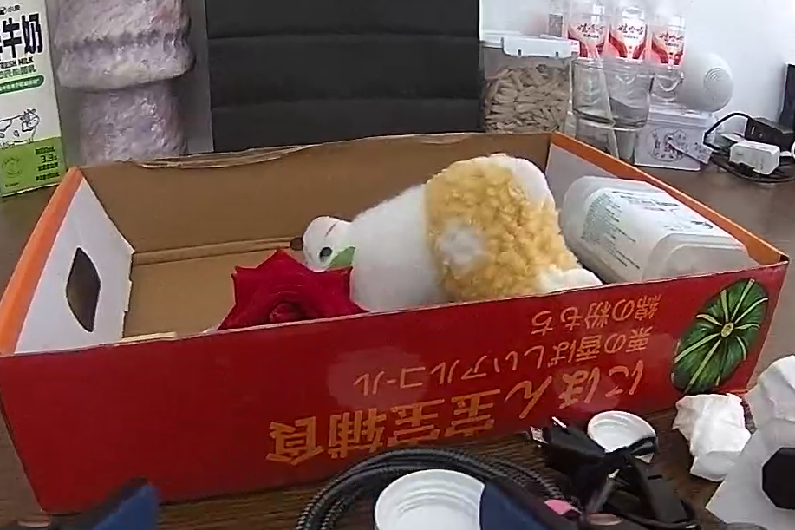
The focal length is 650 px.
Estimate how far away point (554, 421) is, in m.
0.248
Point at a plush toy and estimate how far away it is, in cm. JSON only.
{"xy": [477, 231], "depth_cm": 24.9}
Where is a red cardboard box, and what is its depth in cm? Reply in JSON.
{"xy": [110, 379], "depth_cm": 19.5}
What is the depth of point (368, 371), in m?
0.212
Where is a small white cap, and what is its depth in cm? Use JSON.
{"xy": [423, 513], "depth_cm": 20.4}
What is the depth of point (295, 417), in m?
0.217
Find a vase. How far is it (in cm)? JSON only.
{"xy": [120, 31], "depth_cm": 50.8}
